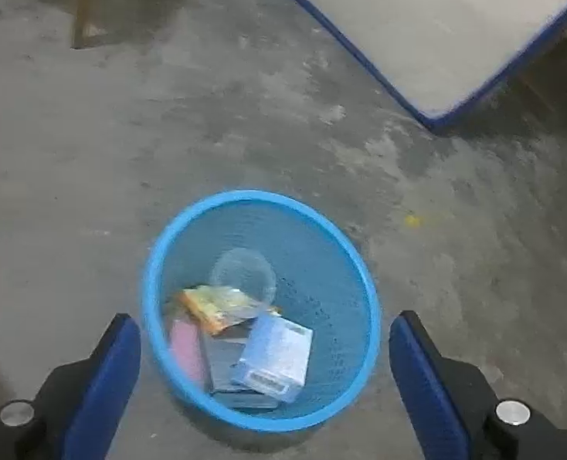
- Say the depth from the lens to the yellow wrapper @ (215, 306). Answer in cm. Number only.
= 60.0
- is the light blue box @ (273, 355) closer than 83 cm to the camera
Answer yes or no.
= Yes.
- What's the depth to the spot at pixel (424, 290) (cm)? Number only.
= 86.0
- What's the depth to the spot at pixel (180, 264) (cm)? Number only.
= 54.2
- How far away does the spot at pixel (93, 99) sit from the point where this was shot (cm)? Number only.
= 73.0
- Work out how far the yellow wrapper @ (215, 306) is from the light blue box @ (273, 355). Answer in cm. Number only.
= 11.8
